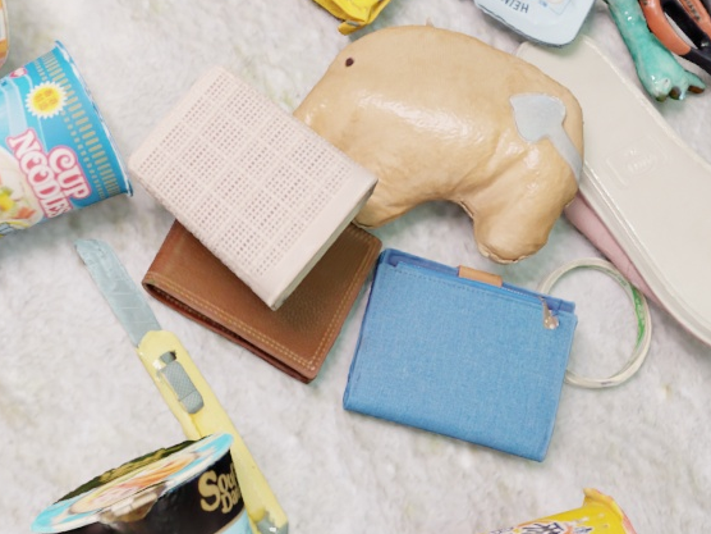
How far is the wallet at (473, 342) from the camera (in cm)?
73.3
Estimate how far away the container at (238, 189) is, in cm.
65.9
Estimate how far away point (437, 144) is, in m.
0.70
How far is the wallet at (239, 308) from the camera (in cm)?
71.5
